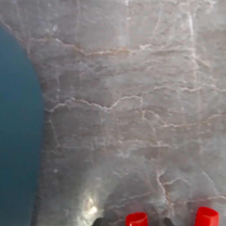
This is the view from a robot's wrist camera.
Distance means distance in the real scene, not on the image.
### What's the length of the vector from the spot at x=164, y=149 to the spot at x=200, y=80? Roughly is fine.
~0.03 m

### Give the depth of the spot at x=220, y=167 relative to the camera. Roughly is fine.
~0.09 m

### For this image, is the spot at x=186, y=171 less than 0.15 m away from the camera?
yes

